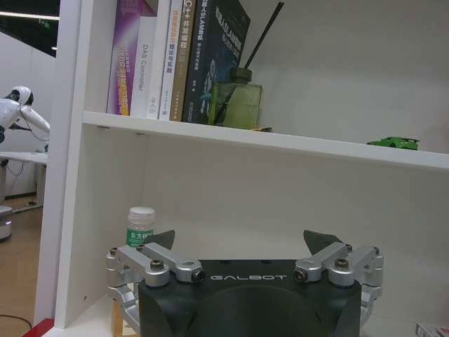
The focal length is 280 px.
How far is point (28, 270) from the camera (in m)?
2.034
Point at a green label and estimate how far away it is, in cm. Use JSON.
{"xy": [135, 236], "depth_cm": 42.9}
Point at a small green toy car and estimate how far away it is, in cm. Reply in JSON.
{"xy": [391, 142], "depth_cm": 42.1}
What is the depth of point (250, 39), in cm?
60.4
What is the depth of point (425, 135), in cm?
56.3
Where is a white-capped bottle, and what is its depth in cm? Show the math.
Position in the image: (141, 217)
Edge pixels: (128, 225), (153, 228)
Size in pixels = √((153 − 128)² + (228 − 225)²) = 25 px
Real size ≈ 3.8 cm
Depth = focal length × real size ÷ size in pixels = 280 × 3.8 ÷ 25 = 42.6 cm
